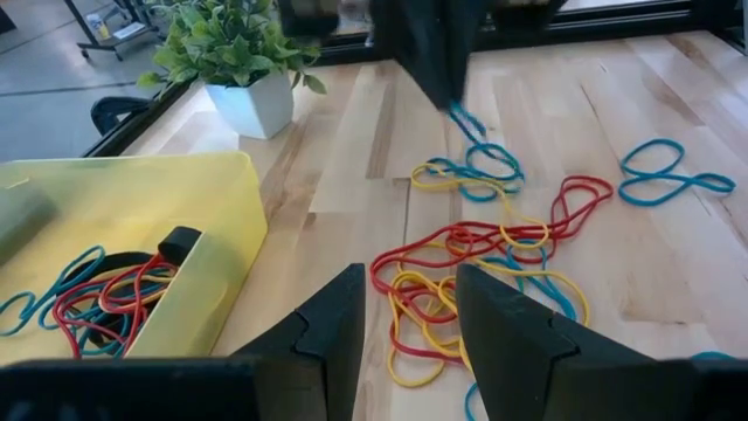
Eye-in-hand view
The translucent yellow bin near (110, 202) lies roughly 350 millimeters from the fingertips.
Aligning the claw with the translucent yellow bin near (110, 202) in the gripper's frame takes 257 millimeters to the left and 53 millimeters down.
